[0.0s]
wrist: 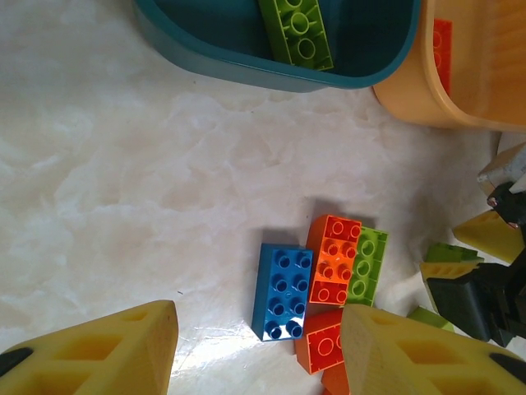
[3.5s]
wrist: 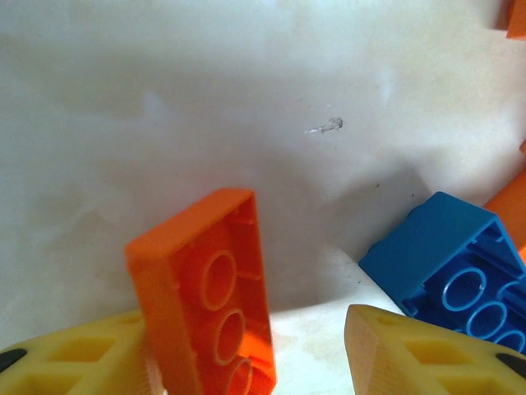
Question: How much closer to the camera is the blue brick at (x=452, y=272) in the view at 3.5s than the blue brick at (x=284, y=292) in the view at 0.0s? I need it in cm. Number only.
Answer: 13.8

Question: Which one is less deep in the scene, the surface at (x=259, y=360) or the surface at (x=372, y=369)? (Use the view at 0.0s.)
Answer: surface at (x=372, y=369)

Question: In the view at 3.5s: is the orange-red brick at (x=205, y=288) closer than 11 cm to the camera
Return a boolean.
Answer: True

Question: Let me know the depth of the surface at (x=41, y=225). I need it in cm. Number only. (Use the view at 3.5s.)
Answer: 7.5

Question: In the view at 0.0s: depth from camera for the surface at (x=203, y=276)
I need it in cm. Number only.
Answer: 21.7

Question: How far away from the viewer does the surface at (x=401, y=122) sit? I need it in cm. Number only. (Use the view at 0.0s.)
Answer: 27.3

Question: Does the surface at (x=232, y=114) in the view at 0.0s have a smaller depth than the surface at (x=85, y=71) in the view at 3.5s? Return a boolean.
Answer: False

